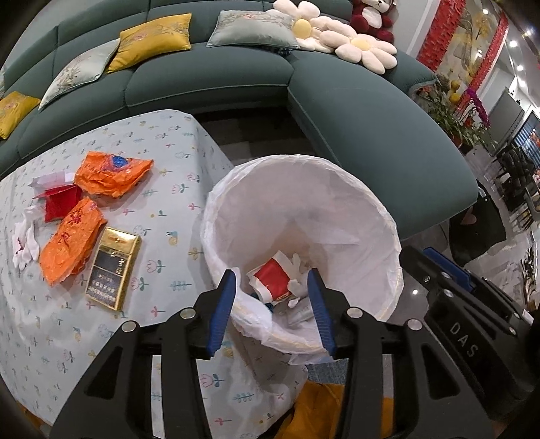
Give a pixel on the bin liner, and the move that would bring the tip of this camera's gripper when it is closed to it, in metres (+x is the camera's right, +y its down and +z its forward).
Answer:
(338, 216), offset (0.116, -0.039, 0.213)

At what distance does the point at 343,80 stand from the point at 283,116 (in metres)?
0.51

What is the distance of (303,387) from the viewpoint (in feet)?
0.98

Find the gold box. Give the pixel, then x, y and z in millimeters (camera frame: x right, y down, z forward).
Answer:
(113, 268), at (-179, 56, 182)

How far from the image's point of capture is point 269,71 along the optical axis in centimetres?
70.1

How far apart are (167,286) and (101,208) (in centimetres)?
16.2

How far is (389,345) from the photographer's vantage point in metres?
0.06

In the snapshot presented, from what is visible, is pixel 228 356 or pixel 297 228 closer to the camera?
pixel 228 356

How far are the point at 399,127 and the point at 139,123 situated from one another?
2.433 ft

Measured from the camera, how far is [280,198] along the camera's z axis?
34.4 cm

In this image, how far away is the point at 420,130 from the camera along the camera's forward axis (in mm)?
582

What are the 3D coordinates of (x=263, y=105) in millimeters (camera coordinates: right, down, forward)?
(-35, -526, 863)

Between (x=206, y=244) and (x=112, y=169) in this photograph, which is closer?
(x=206, y=244)

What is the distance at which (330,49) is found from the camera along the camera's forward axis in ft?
2.99

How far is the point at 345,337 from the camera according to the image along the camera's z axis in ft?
0.22

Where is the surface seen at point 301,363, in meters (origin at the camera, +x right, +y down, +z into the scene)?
(0.038, 0.177, 0.210)

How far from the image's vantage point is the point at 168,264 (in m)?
0.21

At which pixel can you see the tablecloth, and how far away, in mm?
(176, 159), 287 mm

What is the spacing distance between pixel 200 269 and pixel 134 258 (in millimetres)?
83

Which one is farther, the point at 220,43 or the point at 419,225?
the point at 220,43
